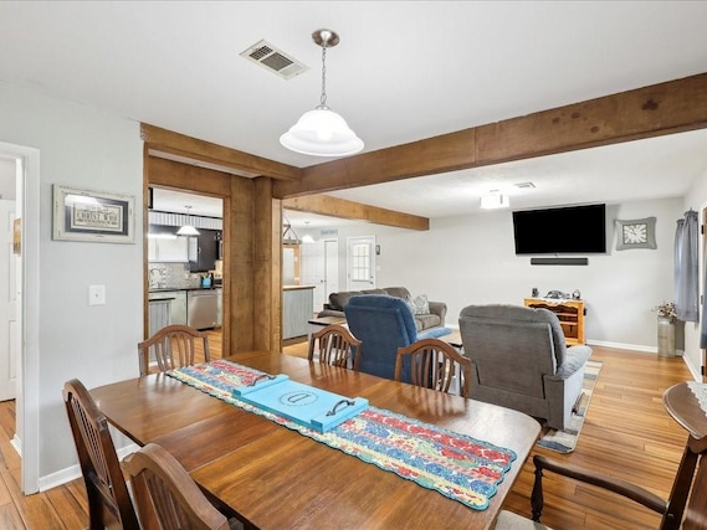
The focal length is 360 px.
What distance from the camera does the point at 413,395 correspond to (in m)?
1.70

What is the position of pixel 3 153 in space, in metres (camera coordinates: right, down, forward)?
(-2.00, -0.64, 2.17)

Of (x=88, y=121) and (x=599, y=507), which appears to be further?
(x=88, y=121)

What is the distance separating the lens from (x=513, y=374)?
291 centimetres

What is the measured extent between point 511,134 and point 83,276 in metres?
3.03

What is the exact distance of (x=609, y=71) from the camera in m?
1.85

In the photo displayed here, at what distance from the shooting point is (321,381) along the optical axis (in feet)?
6.28

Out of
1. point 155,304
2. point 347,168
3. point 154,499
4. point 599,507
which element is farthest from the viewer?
point 155,304

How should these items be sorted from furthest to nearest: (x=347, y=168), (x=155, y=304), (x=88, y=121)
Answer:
1. (x=155, y=304)
2. (x=347, y=168)
3. (x=88, y=121)

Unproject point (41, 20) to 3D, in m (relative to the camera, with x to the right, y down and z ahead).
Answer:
(-1.32, -1.04, 1.59)

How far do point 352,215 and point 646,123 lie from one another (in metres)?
4.37

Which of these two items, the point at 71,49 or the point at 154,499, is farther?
the point at 71,49

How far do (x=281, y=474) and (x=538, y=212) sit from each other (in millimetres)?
6723

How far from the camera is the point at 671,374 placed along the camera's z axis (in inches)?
171

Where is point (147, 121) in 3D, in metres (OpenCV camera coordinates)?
(-1.49, -1.04, 2.69)

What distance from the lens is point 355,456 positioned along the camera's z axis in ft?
3.81

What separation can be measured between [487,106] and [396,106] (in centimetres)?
59

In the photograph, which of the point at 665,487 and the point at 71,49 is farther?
the point at 665,487

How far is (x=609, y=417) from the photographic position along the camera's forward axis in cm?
312

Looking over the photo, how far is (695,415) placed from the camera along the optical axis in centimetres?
137

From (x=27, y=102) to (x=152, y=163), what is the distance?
4.07 ft

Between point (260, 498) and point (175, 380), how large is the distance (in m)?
1.21

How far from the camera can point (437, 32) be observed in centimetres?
158
